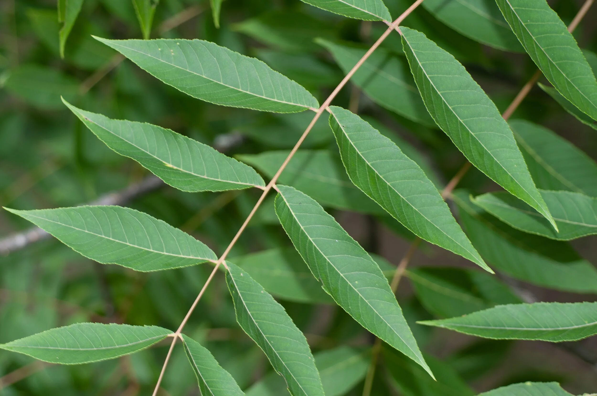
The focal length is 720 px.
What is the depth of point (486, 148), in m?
0.27
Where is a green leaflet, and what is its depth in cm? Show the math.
Location: (215, 75)
Edge pixels: (95, 37), (317, 105)
Apparent size = sqrt((317 - 95)^2 + (105 - 37)^2) = 232 px
True size: about 9.0 cm
Distance = focal length * true size / apparent size = 720 * 9.0 / 232 = 27.9 cm
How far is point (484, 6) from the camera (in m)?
0.35
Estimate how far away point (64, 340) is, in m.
0.27
